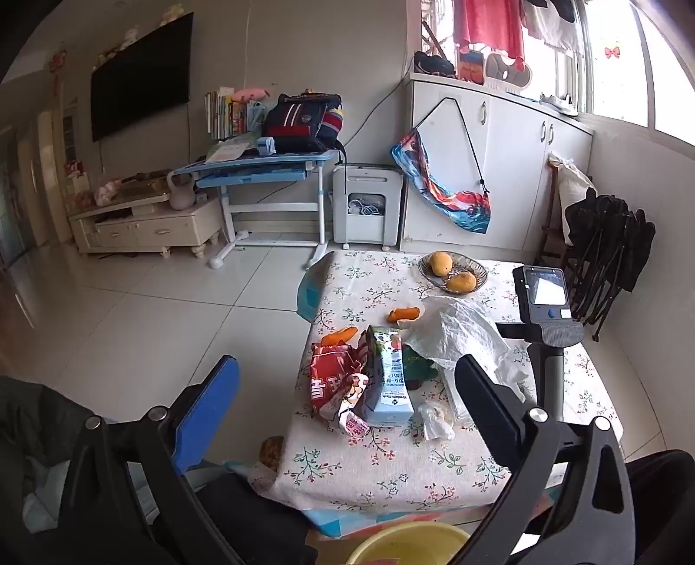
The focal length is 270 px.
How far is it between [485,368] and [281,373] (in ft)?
2.36

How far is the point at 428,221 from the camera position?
1.37 metres

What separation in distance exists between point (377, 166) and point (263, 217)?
0.79m

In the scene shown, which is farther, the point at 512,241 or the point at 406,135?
the point at 512,241

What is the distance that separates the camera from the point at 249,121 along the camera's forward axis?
1227 millimetres

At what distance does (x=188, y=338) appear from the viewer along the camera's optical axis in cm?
94.5

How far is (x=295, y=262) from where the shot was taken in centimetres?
141.7

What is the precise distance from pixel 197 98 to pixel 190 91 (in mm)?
83

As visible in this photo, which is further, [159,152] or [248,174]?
[159,152]

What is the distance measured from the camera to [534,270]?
29.5cm

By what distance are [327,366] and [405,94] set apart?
143.1 centimetres

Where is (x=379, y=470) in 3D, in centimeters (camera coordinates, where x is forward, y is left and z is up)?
(22.6, -3.5, -19.5)

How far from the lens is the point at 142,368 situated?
790 millimetres

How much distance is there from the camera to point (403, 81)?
3.756 ft

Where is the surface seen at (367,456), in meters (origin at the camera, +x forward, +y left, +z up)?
(0.241, -0.023, -0.185)

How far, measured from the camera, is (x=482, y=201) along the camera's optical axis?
48.13 inches

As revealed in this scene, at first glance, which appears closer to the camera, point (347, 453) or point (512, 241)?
point (347, 453)
